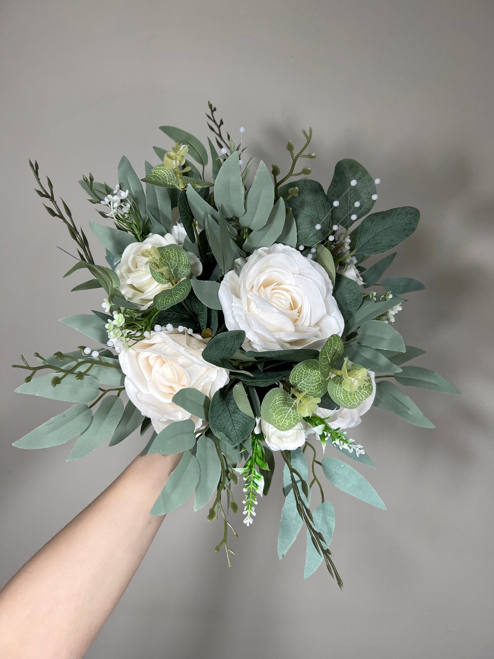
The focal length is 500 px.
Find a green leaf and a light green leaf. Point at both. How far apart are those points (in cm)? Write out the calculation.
Green leaf: pixel (62, 389), depth ~ 39.5 cm
Light green leaf: pixel (57, 429), depth ~ 40.2 cm
Gap across the image ~ 3.4 cm
Depth gap = 40.2 - 39.5 = 0.7 cm
Distance = sqrt(gap across the image**2 + depth gap**2) = sqrt(3.4**2 + 0.7**2) = 3.5 cm
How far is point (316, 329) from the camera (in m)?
0.370
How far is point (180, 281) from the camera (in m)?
0.387
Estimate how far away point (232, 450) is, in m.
0.422
